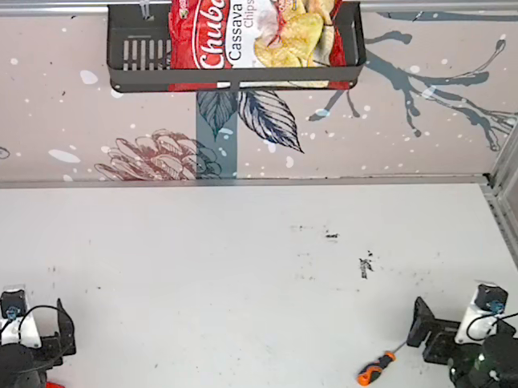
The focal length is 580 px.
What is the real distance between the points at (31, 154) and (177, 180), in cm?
31.3
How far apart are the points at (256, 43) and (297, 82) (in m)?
0.087
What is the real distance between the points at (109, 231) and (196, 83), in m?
0.386
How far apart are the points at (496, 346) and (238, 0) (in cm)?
59.5
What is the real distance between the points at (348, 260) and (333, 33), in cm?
42.2
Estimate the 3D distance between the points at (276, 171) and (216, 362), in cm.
47.2
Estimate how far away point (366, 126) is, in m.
1.180
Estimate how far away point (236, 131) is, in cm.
119.9
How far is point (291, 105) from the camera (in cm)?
115.0
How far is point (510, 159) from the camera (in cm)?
120.7
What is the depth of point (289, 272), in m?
1.095
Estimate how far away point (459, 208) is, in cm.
125.3
